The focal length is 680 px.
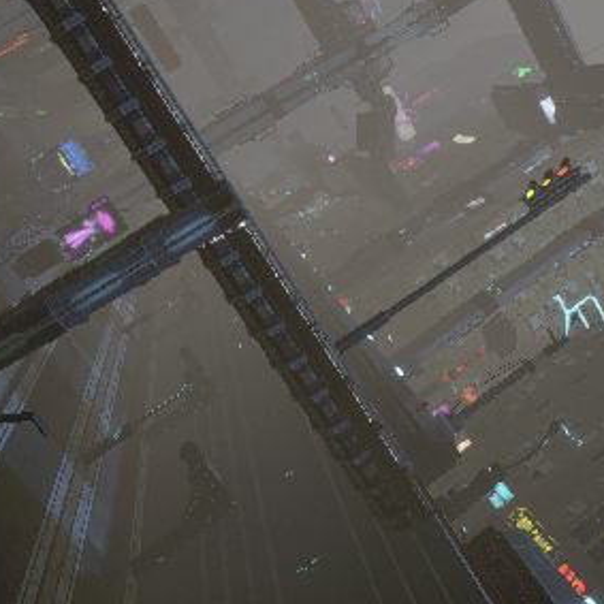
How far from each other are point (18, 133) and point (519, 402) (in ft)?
159

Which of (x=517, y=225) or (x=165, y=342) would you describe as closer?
(x=517, y=225)

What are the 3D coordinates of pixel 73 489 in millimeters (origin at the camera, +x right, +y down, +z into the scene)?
(-9182, 7342, 31581)

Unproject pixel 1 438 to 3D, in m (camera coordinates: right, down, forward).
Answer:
(-10.98, 4.70, 28.40)

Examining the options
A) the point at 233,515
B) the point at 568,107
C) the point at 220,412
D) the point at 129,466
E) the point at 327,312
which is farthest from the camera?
the point at 568,107

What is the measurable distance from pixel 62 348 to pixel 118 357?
8.70 meters

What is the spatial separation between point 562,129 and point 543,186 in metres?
41.4

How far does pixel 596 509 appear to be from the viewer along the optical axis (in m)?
33.6

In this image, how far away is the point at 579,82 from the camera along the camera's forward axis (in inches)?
2087

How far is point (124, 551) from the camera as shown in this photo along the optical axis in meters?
32.9

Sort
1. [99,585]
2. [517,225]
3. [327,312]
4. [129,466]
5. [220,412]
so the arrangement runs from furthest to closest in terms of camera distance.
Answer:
1. [327,312]
2. [220,412]
3. [129,466]
4. [99,585]
5. [517,225]

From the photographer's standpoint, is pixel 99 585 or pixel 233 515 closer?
pixel 99 585

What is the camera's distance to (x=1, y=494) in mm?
26386

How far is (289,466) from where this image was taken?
1304 inches

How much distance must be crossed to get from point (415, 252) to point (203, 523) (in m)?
49.7

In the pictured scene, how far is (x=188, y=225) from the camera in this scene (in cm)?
2057

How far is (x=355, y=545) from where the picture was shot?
2587 cm

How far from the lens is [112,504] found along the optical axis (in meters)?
34.4

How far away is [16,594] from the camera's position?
24.2m

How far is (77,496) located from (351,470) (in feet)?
41.8

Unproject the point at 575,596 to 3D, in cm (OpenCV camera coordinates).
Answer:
(783, 809, 2031)

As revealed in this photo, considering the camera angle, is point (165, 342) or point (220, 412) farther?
point (165, 342)

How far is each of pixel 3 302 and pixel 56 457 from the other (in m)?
8.64
